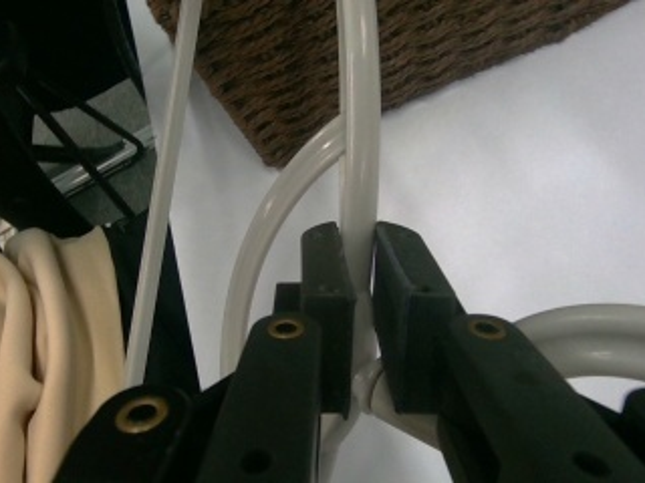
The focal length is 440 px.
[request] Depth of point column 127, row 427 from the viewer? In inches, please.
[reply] Around 2.1in
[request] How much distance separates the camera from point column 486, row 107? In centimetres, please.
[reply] Around 25.5cm
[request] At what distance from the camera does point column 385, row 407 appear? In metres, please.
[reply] Around 0.085m
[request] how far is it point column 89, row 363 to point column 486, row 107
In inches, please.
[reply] Around 12.9in
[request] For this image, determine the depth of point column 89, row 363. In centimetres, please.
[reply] Around 32.6cm
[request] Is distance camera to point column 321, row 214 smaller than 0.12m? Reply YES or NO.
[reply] NO
